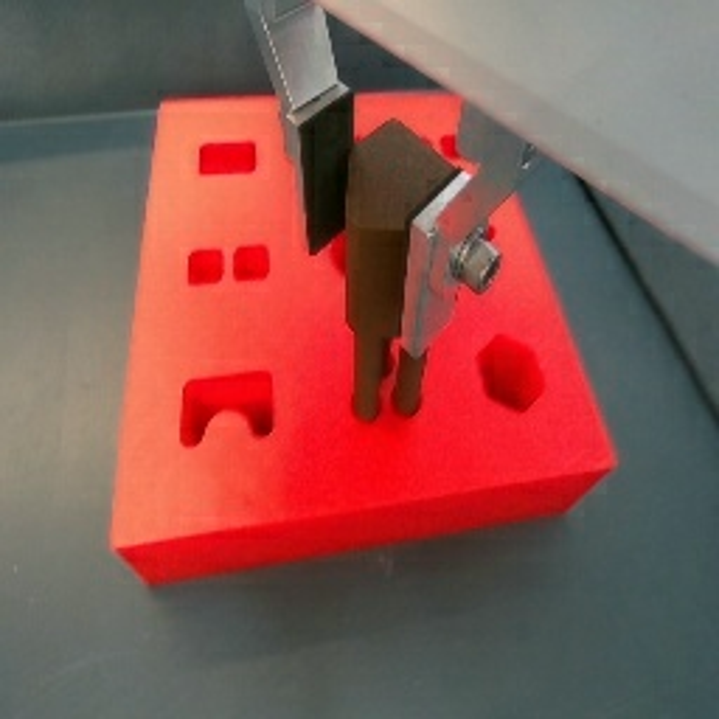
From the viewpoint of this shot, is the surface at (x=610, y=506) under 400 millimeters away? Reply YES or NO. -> YES
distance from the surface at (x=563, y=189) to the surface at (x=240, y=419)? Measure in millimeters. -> 316
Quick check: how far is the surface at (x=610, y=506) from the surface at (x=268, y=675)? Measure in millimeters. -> 202
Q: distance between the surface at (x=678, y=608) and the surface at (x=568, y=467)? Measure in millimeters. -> 98
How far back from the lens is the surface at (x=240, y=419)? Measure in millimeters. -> 202
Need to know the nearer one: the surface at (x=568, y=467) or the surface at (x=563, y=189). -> surface at (x=568, y=467)
